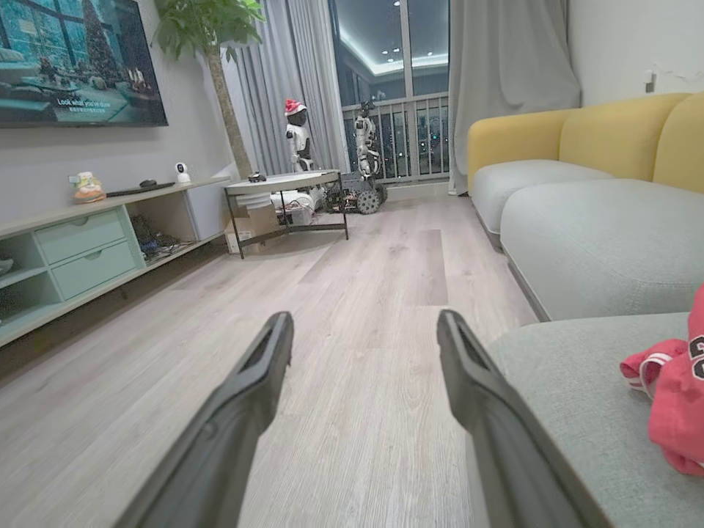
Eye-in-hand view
For this image, is the spot at pixel 625,138 less than 400cm away from the camera? yes
need distance the spot at pixel 269,184 to the spot at pixel 545,199
Reply in plain English. The vector from the spot at pixel 269,184 to the spot at pixel 545,199 has a length of 154cm.
Which is the far one, the spot at pixel 545,199 or the spot at pixel 413,240? Reply in plain English. Checking the spot at pixel 545,199 against the spot at pixel 413,240, the farther from the camera turns out to be the spot at pixel 413,240.
Ranking the spot at pixel 314,229 and the spot at pixel 269,184 by distance from the camera, which comes out farther? Reply in plain English. As for the spot at pixel 314,229 and the spot at pixel 269,184, the farther away is the spot at pixel 314,229.
What's the distance to the spot at pixel 489,201 from the camera position? Reply in plain English. In camera coordinates, the spot at pixel 489,201 has a depth of 188cm.
how far away is the spot at pixel 51,356 from the camera in this shot
Reply in plain English. The range from the camera to the spot at pixel 51,356 is 146cm.
Find the real distance, not the image one, between the spot at pixel 314,229 and the spot at pixel 51,356. Reply in plain English. The estimated distance from the spot at pixel 51,356 to the spot at pixel 314,229 is 158cm.
